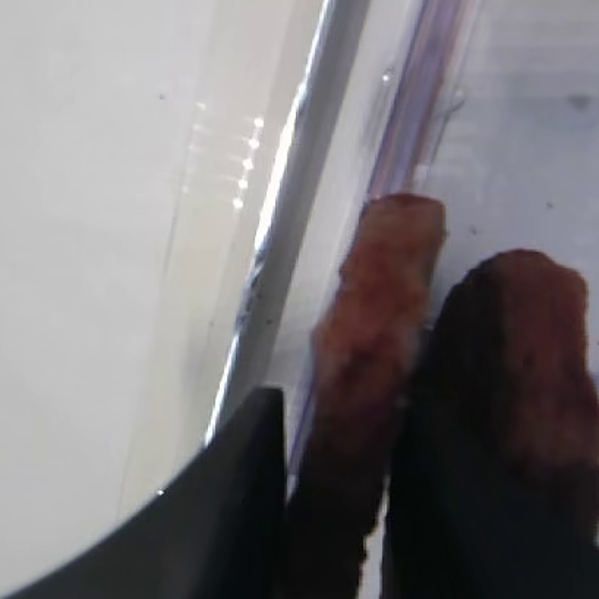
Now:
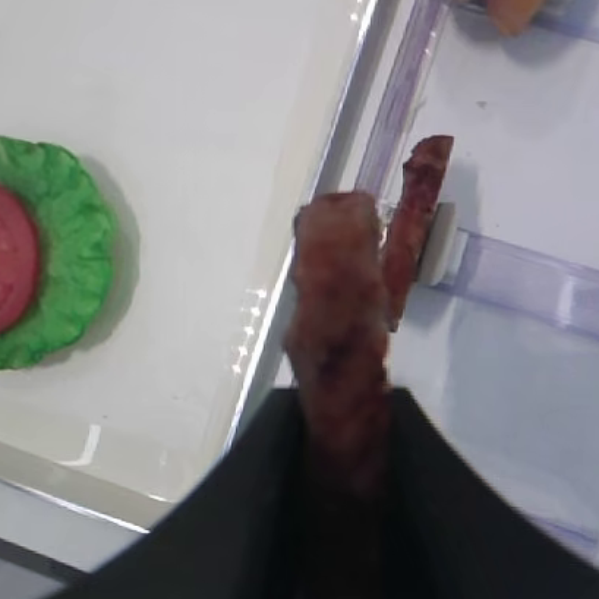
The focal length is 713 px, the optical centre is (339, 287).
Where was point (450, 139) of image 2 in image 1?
[580, 303]
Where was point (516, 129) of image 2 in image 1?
out of view
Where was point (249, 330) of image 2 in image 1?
hidden
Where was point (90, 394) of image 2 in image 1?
out of view
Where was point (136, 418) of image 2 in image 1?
out of view
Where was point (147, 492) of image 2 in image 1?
out of view
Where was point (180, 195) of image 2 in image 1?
out of view
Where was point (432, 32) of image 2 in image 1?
out of view
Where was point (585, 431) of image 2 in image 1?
out of view
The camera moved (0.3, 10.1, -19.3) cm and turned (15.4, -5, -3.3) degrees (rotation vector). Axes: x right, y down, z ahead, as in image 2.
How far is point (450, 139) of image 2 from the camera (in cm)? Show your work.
Same point in image 1: (580, 303)
Lens distortion: small
Without the rotation = (580, 303) rotated by (-15.4, 5, 3.3) degrees = (658, 522)
Parallax in y = 522 − 139 = 383 px
Pixels from centre = 522 − 287 = 235 px
Depth = (focal length × move down − pixels from centre × move ahead) / parallax = (713 × 10.1 − 235 × (-19.3)) / 383 = (7201.3 − (-4535.5)) / 383 = 11736.8 / 383 = 30.6 cm
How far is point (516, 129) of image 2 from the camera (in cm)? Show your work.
Same point in image 1: out of view, so can't triangulate
Estimated depth ≈ 37.0 cm
